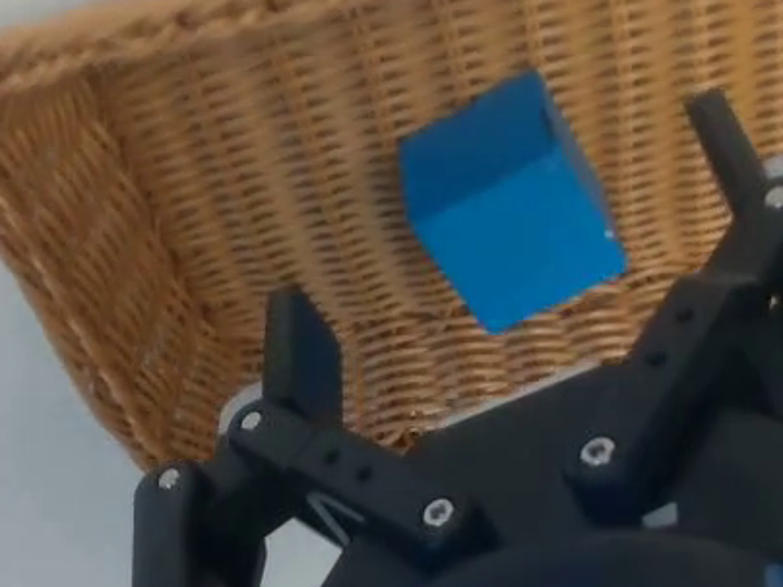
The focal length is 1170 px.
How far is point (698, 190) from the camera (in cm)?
40.5
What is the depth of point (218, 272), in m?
0.421
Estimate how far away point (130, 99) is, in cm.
37.5
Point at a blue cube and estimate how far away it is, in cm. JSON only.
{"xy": [510, 198], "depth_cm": 34.4}
